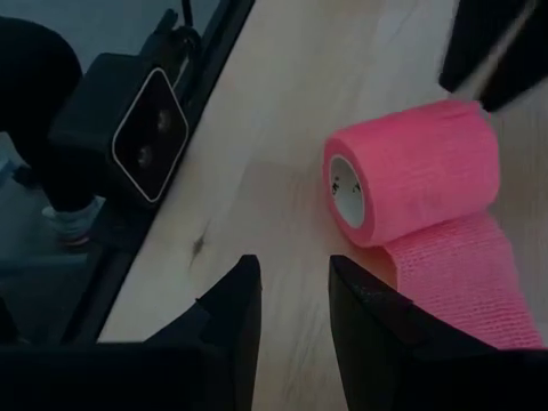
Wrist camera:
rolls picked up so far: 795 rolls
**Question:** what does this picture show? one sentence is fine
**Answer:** a partly unrolled pink roll of stretchy-looking wrap lies on a pale wooden surface, with dark gripper fingers at the bottom of the view.

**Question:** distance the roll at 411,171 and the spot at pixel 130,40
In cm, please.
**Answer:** 139.2 centimeters.

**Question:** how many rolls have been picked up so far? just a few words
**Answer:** 795 rolls

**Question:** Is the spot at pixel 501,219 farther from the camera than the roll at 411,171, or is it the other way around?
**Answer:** The spot at pixel 501,219.

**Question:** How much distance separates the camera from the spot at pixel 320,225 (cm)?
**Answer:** 16.3 centimeters.

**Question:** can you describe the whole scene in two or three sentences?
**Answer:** a pink roll of textured wrap sits on a light wood tabletop with its loose end trailing toward the bottom right. black gripper fingers reach in from the bottom edge, and another dark two-pronged shape is at the top right. on the left, past the dark table edge, there's a black boxy device with a light outline around its front face.

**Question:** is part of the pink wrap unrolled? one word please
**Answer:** yes

